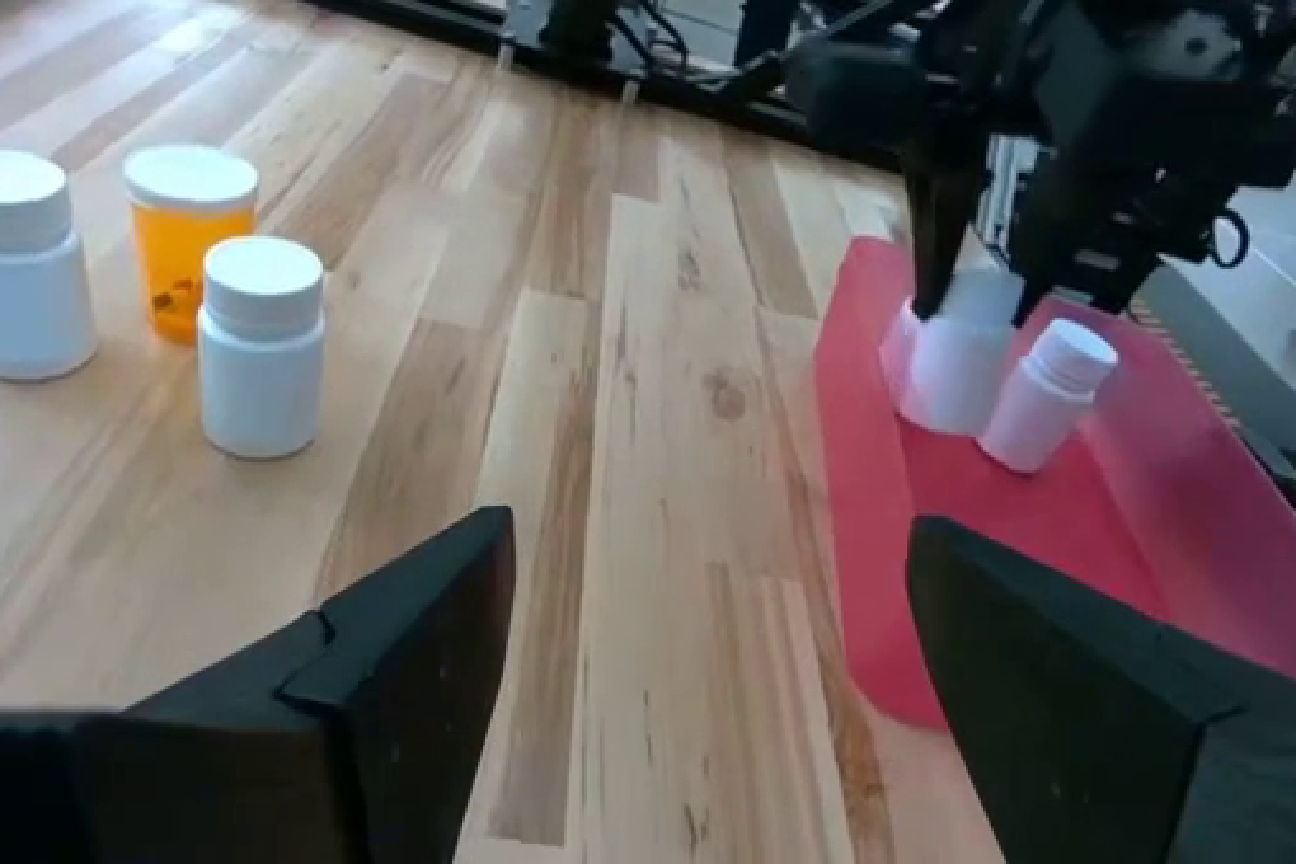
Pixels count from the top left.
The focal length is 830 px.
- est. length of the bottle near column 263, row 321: 0.078 m.
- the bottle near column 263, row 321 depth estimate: 0.263 m.
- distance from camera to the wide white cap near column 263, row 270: 0.265 m.
